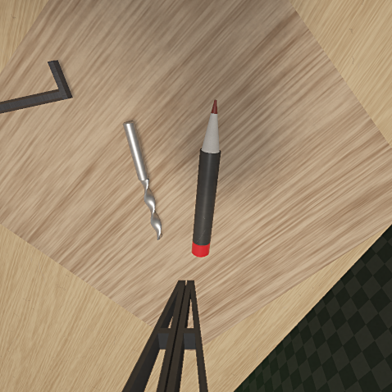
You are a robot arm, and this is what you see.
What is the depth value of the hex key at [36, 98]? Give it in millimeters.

About 217 millimeters.

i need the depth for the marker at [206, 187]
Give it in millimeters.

About 224 millimeters.

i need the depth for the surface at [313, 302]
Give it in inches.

About 11.4 inches.

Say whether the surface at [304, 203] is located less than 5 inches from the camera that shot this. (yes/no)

No.

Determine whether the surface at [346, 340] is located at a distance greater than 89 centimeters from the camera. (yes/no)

No.

